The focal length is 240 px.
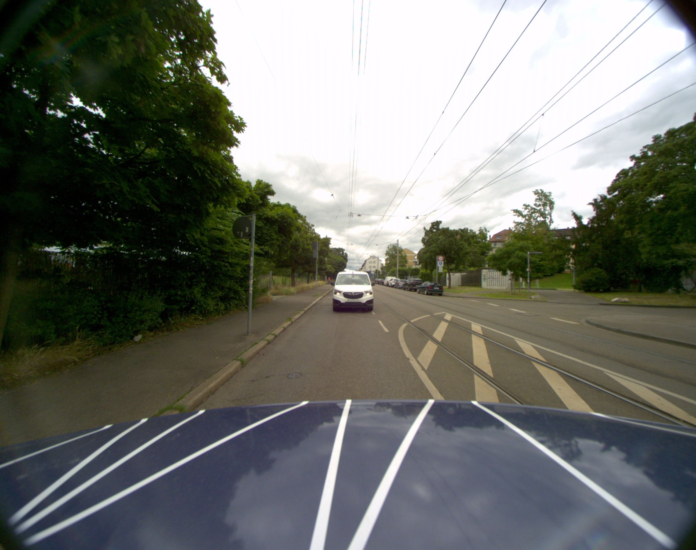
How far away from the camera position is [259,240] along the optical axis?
9.56m

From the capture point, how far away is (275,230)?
1005cm

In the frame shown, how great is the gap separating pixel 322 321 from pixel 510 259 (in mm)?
20200

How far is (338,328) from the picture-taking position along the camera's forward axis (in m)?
7.77

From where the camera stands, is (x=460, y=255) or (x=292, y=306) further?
(x=460, y=255)

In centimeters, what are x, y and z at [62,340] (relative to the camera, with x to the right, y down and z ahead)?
(-454, 99, 386)

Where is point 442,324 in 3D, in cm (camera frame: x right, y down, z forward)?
(327, 164, 859)

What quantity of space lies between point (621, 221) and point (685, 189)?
6.03 metres

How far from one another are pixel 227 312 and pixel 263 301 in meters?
3.97

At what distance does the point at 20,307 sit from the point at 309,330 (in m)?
5.58

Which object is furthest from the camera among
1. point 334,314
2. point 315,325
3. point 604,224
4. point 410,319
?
point 604,224

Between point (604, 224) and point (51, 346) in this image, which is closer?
point (51, 346)

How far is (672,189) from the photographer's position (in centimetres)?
1455

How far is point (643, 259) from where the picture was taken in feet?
58.8

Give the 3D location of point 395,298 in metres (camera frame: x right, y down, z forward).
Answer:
(3.45, 1.57, 18.32)

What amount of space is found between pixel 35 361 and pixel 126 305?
1.82 meters

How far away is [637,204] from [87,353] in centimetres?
2776

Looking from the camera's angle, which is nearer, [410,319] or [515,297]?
[410,319]

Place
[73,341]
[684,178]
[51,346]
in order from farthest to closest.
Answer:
[684,178] → [73,341] → [51,346]

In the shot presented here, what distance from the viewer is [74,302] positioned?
15.7 feet

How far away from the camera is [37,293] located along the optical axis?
14.0ft

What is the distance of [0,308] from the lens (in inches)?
127

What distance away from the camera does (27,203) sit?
11.2 feet
